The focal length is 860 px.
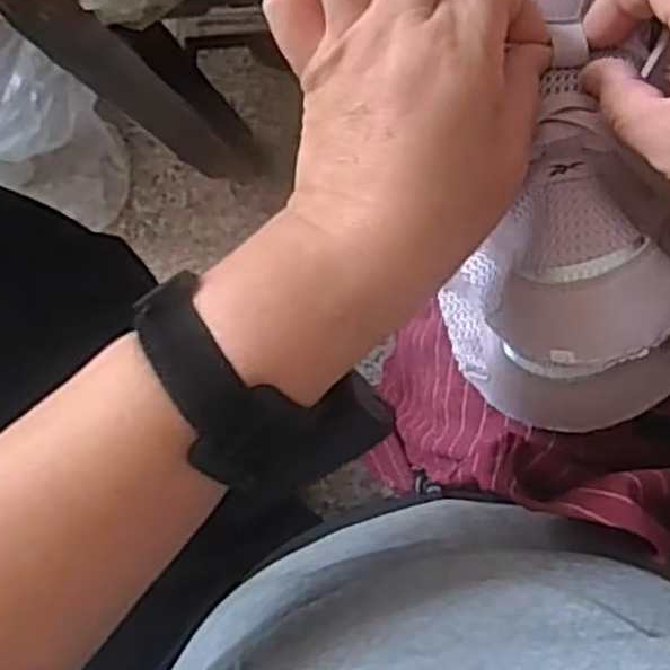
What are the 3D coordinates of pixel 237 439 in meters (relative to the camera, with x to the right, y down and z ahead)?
(-0.028, 0.033, 0.293)

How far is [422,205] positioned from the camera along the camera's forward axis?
0.919 feet

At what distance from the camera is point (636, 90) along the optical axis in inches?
11.70

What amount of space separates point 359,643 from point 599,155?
20.4 centimetres

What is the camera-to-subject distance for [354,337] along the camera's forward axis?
296mm

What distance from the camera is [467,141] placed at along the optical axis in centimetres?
27.8

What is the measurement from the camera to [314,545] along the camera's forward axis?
1.365ft

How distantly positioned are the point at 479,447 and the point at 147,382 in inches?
6.89

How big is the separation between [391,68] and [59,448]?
0.515 feet

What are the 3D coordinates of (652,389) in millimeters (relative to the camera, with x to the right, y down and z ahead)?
(140, 24, 361)

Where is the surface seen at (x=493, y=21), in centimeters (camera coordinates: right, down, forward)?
(5.4, -10.7, 28.3)

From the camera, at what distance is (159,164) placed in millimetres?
870

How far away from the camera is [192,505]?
30.5cm

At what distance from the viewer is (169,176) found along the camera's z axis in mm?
871

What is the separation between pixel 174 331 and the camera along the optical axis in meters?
0.294
